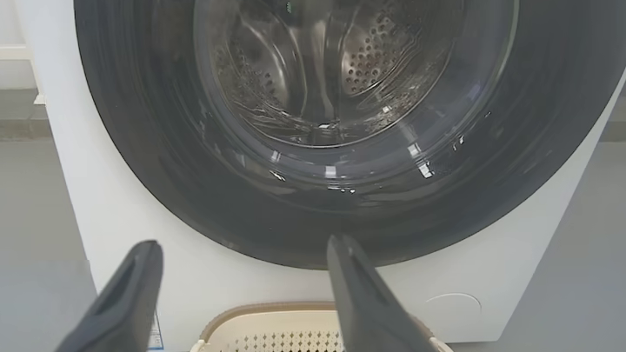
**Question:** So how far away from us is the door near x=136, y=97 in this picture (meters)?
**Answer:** It's about 0.363 meters away.

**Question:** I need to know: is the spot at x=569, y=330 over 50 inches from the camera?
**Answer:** Nope

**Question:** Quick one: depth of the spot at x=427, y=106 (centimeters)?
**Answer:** Depth: 48.5 centimeters.

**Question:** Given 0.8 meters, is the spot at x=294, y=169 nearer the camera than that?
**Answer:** Yep

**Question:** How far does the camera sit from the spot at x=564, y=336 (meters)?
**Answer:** The camera is 0.717 meters from the spot at x=564, y=336.

